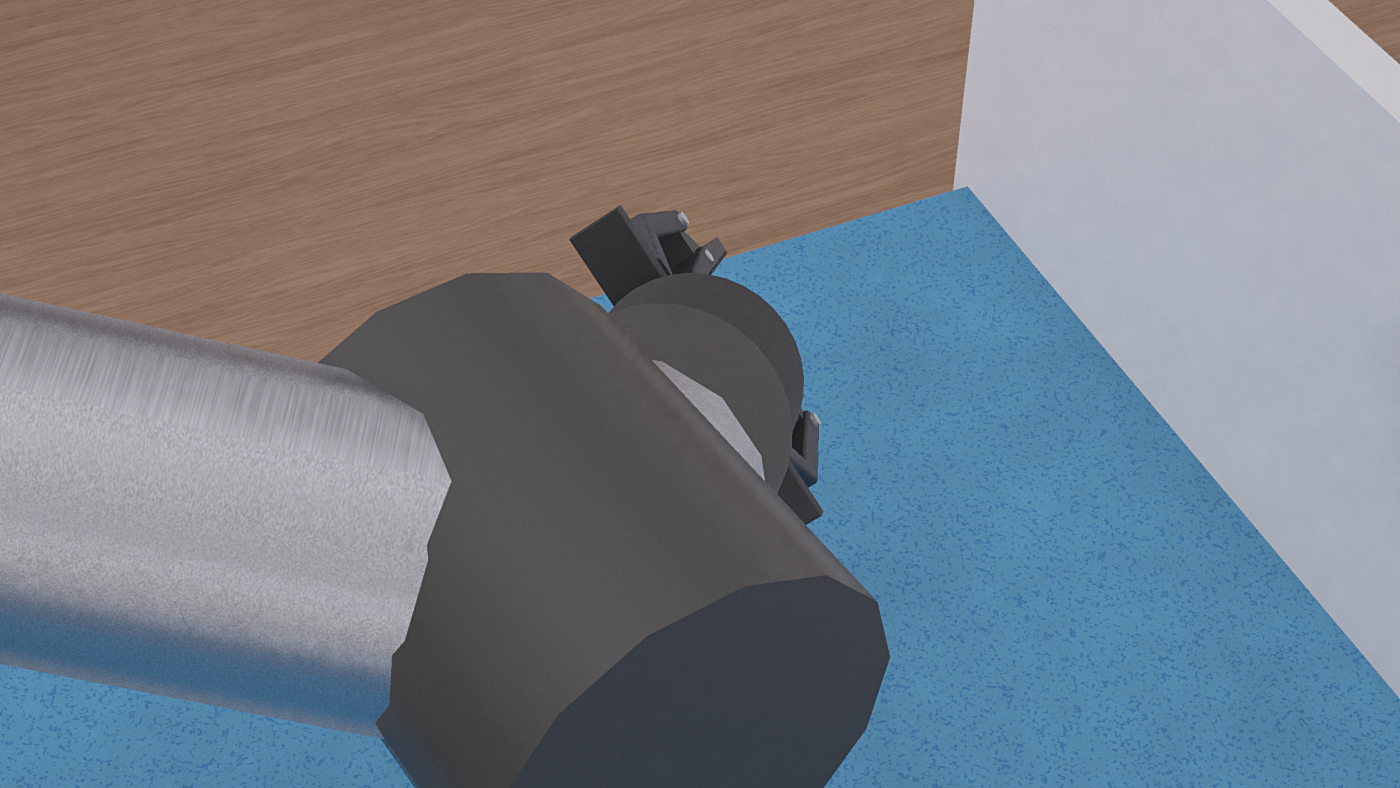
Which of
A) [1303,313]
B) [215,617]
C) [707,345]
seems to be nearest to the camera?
[215,617]

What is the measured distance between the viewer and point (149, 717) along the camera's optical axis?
86.9cm

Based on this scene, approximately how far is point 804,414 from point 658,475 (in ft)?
0.967

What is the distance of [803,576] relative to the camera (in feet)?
1.549

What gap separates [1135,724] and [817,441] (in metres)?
0.197

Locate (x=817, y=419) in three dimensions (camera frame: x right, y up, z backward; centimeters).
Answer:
(3.9, -0.9, -77.5)

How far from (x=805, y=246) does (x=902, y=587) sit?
8.20 inches

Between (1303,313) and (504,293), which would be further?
(1303,313)

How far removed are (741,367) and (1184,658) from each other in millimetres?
342

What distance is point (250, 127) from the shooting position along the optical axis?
2.389m

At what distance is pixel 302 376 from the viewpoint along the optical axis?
501 millimetres

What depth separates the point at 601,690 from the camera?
45.4cm

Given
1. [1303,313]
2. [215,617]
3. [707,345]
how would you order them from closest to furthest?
1. [215,617]
2. [707,345]
3. [1303,313]

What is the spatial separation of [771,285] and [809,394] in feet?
0.235

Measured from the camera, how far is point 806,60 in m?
2.481

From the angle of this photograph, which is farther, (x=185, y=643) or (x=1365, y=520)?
(x=1365, y=520)

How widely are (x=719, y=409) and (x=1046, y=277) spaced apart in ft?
1.655

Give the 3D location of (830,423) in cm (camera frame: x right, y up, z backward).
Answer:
(5.6, -1.3, -98.4)

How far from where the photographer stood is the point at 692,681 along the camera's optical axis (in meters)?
0.471

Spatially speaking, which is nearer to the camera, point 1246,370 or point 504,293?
point 504,293

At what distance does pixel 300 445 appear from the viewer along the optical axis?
48.3 cm

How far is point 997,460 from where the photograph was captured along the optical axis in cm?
96.9

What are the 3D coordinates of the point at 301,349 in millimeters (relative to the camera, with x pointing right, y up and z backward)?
(-371, 41, -2153)
